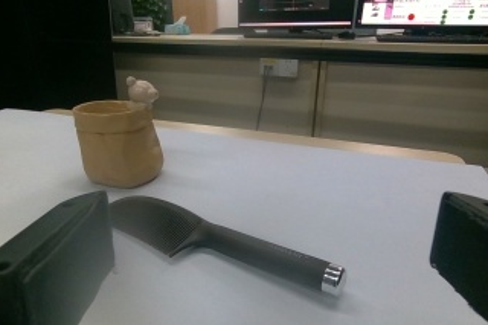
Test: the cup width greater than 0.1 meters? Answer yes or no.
no

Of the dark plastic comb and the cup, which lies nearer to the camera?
dark plastic comb

